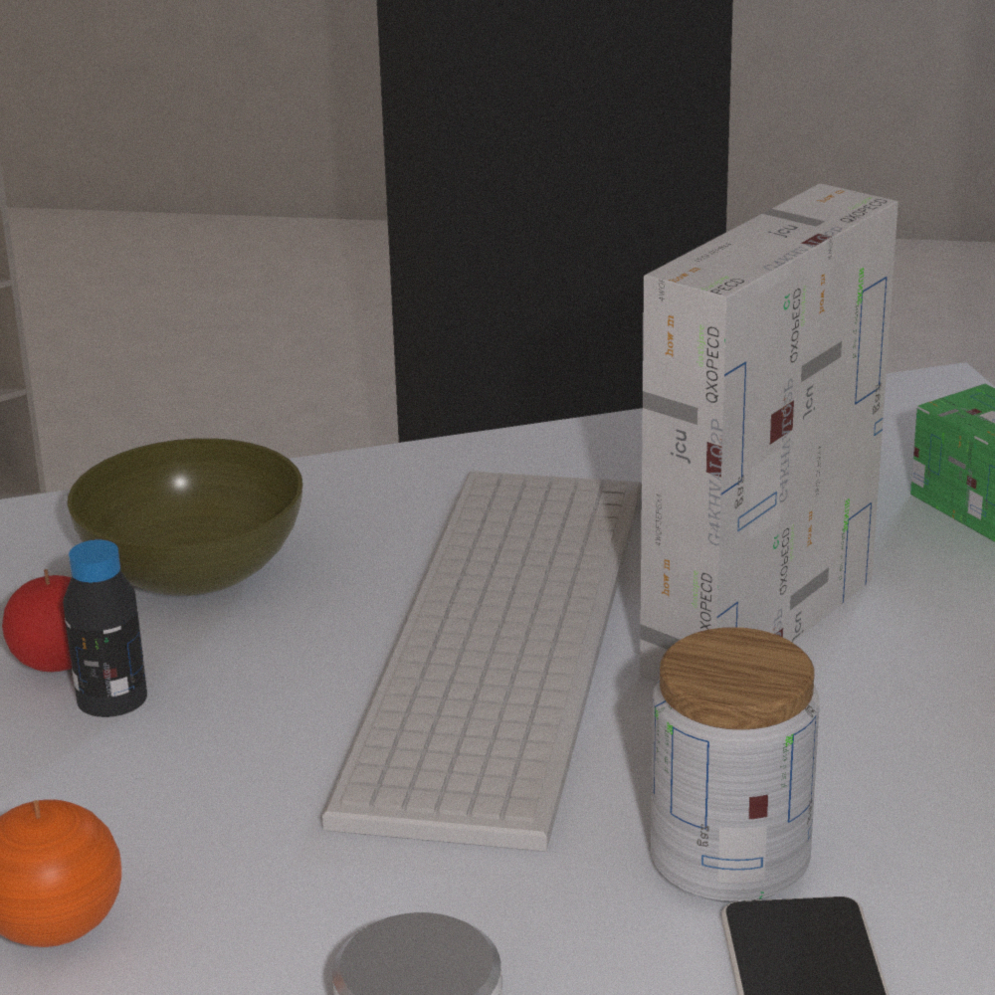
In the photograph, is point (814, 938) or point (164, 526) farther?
point (164, 526)

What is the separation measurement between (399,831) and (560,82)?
126.3cm

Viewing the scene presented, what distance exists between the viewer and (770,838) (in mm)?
1133

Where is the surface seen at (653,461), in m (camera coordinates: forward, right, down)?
(1.281, 0.094, -0.022)

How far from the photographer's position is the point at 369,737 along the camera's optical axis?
4.182ft

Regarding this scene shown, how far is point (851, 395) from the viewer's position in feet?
4.44

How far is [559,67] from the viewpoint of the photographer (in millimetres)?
2285

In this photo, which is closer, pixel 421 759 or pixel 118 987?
pixel 118 987

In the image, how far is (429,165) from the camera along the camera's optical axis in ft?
7.56

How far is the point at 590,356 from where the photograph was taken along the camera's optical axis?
8.052ft

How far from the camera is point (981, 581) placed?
4.772ft

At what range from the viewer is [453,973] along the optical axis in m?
1.06

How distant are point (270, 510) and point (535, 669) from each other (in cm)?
27.5

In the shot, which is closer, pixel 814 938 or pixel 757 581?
pixel 814 938

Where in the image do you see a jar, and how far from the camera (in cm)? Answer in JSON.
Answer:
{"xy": [733, 764], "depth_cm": 110.7}

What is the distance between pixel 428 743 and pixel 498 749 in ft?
0.14

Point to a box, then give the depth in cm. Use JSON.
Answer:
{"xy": [764, 420], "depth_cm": 127.4}

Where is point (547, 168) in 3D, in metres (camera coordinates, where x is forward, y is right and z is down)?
(2.334, 0.055, -0.362)

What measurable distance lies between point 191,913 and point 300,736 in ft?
0.57
